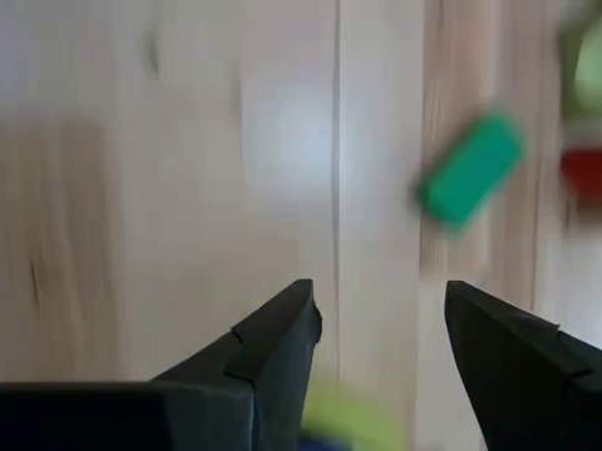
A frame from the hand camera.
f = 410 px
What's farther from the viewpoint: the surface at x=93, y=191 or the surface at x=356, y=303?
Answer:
The surface at x=356, y=303 is the more distant one.
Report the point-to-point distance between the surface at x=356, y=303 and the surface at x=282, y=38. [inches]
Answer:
Looks like 5 inches.
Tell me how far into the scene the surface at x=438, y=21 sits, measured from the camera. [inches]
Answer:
About 8 inches from the camera.
